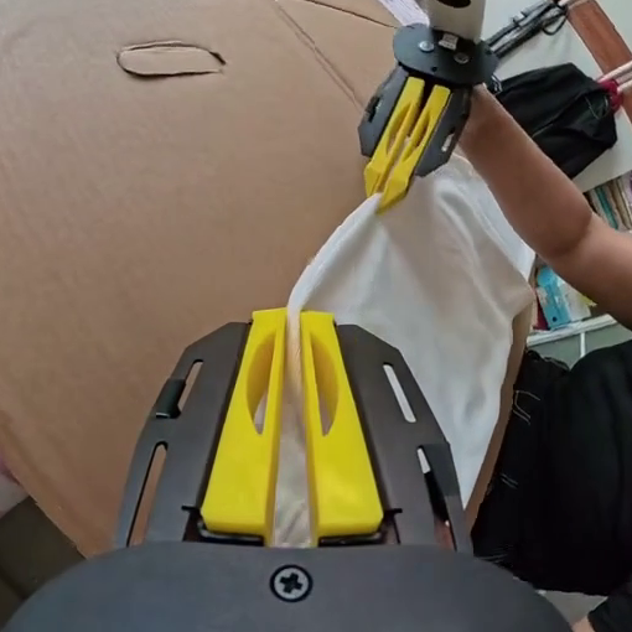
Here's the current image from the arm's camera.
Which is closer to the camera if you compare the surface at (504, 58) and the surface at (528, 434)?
The surface at (528, 434)
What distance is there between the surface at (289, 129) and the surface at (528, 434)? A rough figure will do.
75 centimeters
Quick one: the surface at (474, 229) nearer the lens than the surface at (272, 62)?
No
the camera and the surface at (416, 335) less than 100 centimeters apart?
Yes
